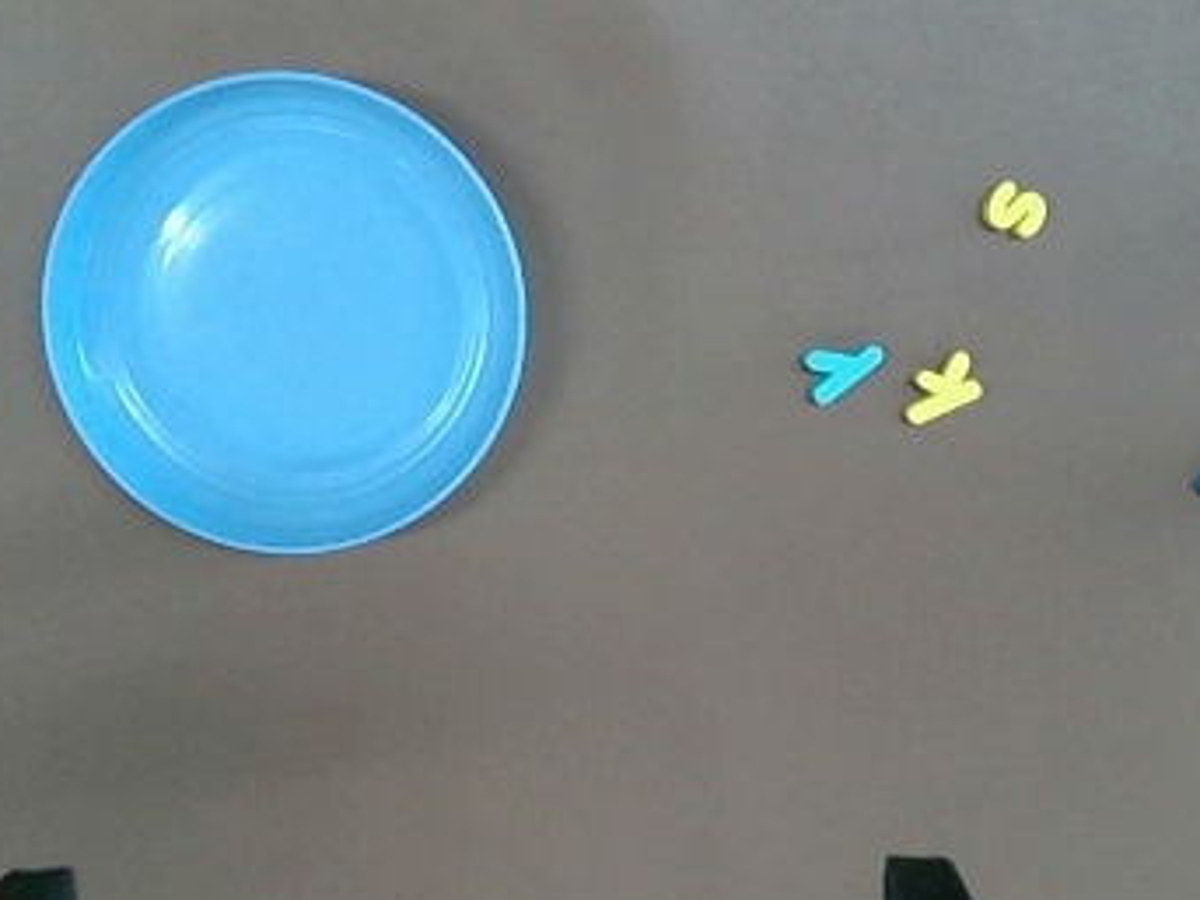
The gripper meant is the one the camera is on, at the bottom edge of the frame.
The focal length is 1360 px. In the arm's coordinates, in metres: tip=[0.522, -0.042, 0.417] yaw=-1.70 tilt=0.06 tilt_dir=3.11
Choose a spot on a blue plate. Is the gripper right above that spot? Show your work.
Blue plate: pixel (288, 274)
Spot straight below the gripper: (544, 372)
Offset right in the picture: about -0.107 m
Offset up in the picture: about 0.045 m
Picture right, in the arm's axes = (cos(yaw), sin(yaw)) = (cos(-1.70), sin(-1.70)) = (-0.129, -0.992)
Picture up, in the arm's axes = (-sin(yaw), cos(yaw)) = (0.992, -0.129)
Move = offset right * picture right + offset up * picture up = -0.107 * (-0.129, -0.992) + 0.045 * (0.992, -0.129) = (0.058, 0.100) m
New position = tip + move = (0.522, -0.042) + (0.058, 0.100) = (0.580, 0.058) m
Distance to move = sqrt(0.058^2 + 0.100^2) = 0.116 m
Lined up (within 0.02 m)? 0.116 >= 0.02, so no
